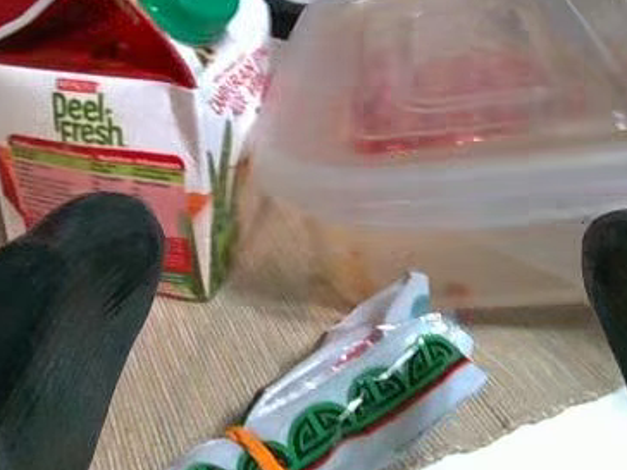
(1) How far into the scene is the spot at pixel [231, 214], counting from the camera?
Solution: 0.217 metres.
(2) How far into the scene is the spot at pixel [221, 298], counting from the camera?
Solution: 0.221 metres.
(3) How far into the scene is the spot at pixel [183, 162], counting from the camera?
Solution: 0.193 metres.
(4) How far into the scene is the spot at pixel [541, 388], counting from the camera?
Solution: 0.199 metres.
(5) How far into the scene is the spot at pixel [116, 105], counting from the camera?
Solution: 0.186 metres.
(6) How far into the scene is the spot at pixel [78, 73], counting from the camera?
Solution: 0.184 metres.
